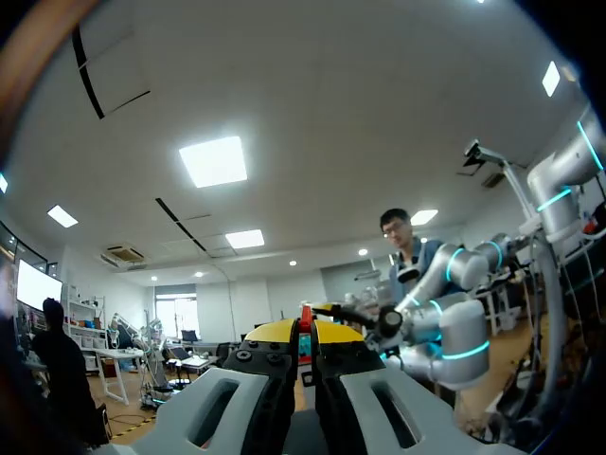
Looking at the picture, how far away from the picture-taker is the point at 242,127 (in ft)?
4.823

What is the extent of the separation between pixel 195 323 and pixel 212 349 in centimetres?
83.5

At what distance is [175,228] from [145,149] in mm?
1564

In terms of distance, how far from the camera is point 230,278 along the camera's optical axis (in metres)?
4.856

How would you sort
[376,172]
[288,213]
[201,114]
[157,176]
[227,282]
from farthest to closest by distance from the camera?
[227,282] > [288,213] > [376,172] > [157,176] > [201,114]

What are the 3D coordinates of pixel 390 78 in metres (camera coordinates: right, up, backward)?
(0.685, 1.290, -1.176)

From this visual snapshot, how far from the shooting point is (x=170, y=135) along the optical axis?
1272 mm

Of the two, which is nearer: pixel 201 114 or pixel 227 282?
pixel 201 114

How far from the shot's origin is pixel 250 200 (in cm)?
244.8

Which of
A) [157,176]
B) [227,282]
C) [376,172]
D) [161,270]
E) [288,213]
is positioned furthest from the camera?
[227,282]

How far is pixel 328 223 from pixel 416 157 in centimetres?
184.2

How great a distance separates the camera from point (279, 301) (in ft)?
15.463

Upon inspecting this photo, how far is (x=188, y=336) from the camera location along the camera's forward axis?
430.0 centimetres

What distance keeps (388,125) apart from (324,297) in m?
4.129

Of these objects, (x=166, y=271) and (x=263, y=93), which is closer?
(x=263, y=93)

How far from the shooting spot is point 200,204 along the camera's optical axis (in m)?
2.250

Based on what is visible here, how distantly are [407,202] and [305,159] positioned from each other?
2.260m

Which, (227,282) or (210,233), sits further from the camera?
(227,282)

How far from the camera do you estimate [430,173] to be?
2.572 meters

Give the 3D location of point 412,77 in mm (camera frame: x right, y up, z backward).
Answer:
(895, 1342, -1138)

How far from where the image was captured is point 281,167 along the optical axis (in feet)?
6.692

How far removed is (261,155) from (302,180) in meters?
0.636

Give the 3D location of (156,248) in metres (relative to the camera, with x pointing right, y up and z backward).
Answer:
(-2.793, -0.268, -2.944)
